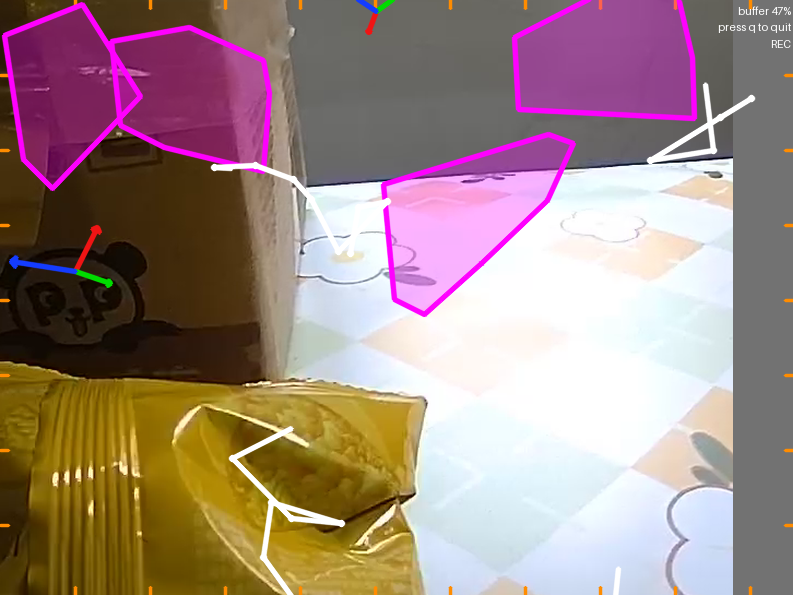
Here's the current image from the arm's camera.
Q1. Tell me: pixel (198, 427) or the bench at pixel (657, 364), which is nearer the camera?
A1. pixel (198, 427)

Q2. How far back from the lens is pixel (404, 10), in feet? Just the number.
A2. 4.6

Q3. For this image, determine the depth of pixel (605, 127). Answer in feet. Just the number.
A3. 5.0

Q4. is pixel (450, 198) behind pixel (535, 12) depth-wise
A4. No

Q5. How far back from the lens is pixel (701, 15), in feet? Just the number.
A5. 4.7

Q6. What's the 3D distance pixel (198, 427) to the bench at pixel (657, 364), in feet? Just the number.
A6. 0.7

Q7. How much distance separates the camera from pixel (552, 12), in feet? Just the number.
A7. 4.6

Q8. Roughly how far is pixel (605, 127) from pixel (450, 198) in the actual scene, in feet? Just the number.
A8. 4.0

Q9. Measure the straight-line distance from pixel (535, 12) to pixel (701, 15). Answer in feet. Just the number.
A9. 1.1

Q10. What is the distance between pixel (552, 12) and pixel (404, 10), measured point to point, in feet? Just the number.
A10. 0.9

